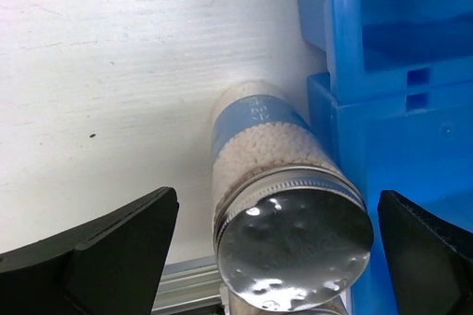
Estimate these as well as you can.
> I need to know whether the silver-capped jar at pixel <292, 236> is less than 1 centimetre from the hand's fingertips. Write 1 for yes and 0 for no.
0
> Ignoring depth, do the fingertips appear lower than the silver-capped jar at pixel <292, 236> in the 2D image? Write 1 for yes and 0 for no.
0
